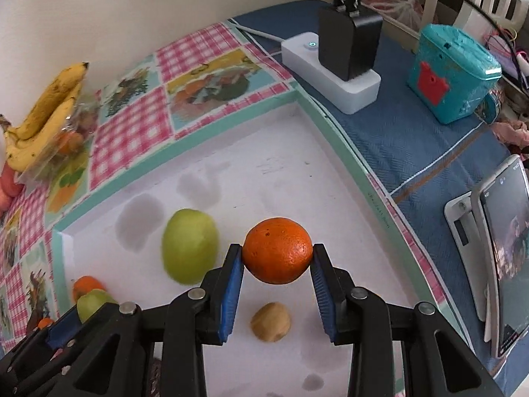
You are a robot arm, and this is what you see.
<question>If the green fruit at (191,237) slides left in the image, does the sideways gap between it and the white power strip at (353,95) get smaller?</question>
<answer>no</answer>
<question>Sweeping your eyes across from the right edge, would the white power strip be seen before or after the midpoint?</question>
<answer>before</answer>
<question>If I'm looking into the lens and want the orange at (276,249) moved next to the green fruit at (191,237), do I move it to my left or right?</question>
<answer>right</answer>
